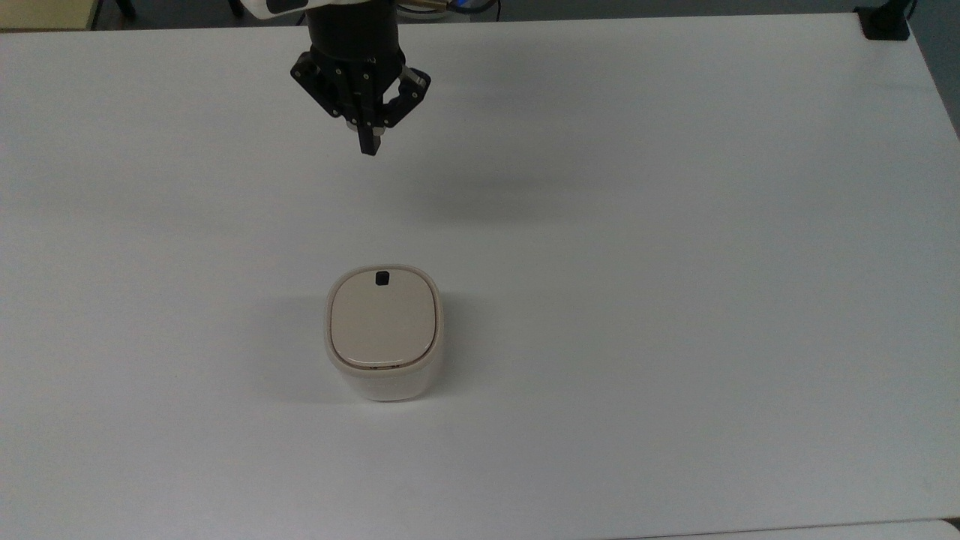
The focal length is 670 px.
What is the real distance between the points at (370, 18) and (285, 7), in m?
0.068
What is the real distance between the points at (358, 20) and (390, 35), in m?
0.038
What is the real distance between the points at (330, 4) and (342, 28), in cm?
2.1
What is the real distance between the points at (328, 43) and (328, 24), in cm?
1.8
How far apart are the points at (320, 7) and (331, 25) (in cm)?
1.5
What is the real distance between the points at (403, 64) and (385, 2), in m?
0.068
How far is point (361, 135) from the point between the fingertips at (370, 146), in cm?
2.6
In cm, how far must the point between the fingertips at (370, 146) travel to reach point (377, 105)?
5.2
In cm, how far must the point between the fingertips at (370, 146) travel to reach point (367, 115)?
5.3
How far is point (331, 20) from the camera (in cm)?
52.1
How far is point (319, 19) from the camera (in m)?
0.524
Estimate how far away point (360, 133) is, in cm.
64.7
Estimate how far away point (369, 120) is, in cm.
62.9
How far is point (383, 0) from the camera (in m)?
0.527
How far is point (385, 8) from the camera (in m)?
0.530
